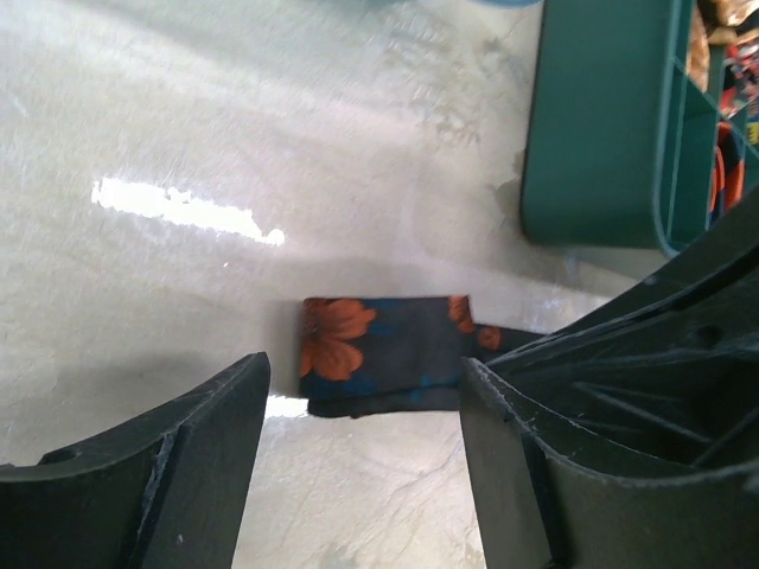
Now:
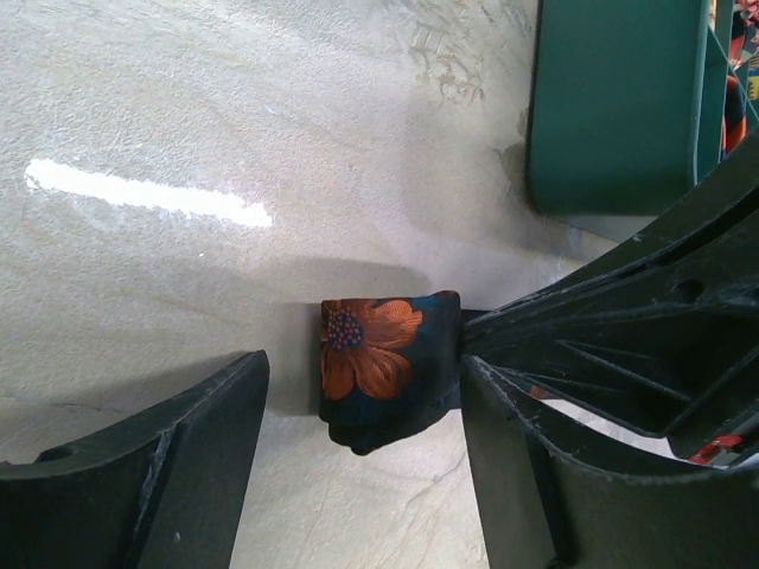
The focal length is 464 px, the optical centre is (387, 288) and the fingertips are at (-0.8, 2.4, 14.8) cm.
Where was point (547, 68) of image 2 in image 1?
[542, 114]
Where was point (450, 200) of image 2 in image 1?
[444, 229]
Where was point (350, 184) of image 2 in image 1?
[352, 213]
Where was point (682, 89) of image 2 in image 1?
[646, 139]
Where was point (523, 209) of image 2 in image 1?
[517, 238]
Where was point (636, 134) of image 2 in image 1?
[610, 177]
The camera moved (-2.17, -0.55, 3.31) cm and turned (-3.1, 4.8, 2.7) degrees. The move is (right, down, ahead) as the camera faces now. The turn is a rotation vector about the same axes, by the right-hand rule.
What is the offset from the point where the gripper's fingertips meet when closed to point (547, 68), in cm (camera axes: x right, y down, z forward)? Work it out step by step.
Same point in image 1: (542, 114)
Lens distortion: small
With the camera's turn undone = (542, 114) rotated by (3.1, -4.8, -2.7) degrees = (494, 83)
Disparity in x = 494 - 547 = -53 px
Pixels from centre = 494 - 387 = 107 px
Depth = (focal length * move right - pixels from centre * move ahead) / disparity = (464 * (-2.17) - 107 * 3.31) / (-53) = (-1006.88 - 354.17) / (-53) = -1361.05 / (-53) = 25.7 cm
Right of the camera ≈ 9.0 cm
Down from the camera ≈ -12.3 cm
Offset = (right, down, depth) - fingertips = (9.0, -12.3, 25.7) - (-0.8, 2.4, 14.8) = (9.8, -14.7, 10.9) cm
Would the fingertips close on that exact spot? no
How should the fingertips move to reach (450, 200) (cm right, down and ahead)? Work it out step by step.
Same point in image 1: (444, 229)
Lens distortion: small
With the camera's turn undone = (444, 229) rotated by (3.1, -4.8, -2.7) degrees = (402, 202)
Disparity in x = 402 - 450 = -48 px
Pixels from centre = 402 - 387 = 15 px
Depth = (focal length * move right - pixels from centre * move ahead) / disparity = (464 * (-2.17) - 15 * 3.31) / (-48) = (-1006.88 - 49.65) / (-48) = -1056.53 / (-48) = 22.0 cm
Right of the camera = (x - centre x) * depth / focal length = (450 - 387) * 22.0 / 464 = 3.0 cm
Down from the camera = (y - centre y) * depth / focal length = (200 - 288) * 22.0 / 464 = -4.2 cm
Offset = (right, down, depth) - fingertips = (3.0, -4.2, 22.0) - (-0.8, 2.4, 14.8) = (3.8, -6.6, 7.2) cm
Would the fingertips close on that exact spot? no
